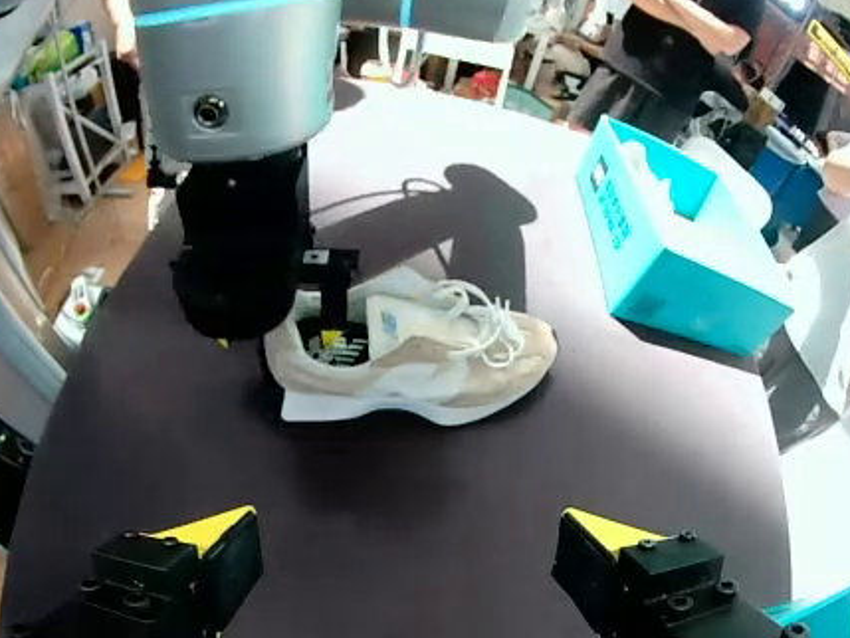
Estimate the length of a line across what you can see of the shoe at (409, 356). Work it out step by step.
Actual size: about 12.3 cm
Edges: (408, 410), (412, 271)
Size in the image = sqrt((412 - 408)^2 + (410 - 271)^2) = 139 px
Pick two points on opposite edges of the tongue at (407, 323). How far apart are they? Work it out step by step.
Actual size: about 9.0 cm
Edges: (367, 327), (470, 319)
Size in the image = sqrt((470 - 367)^2 + (327 - 319)^2) = 103 px
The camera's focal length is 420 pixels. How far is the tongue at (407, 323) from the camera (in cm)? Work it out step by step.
Depth = focal length * actual size / size in the image = 420 * 9.0 / 103 = 36.7 cm
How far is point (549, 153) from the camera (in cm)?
73.7
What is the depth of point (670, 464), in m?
0.418
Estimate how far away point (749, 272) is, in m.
0.527
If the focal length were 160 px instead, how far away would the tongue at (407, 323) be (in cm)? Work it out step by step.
Depth = focal length * actual size / size in the image = 160 * 9.0 / 103 = 14.0 cm
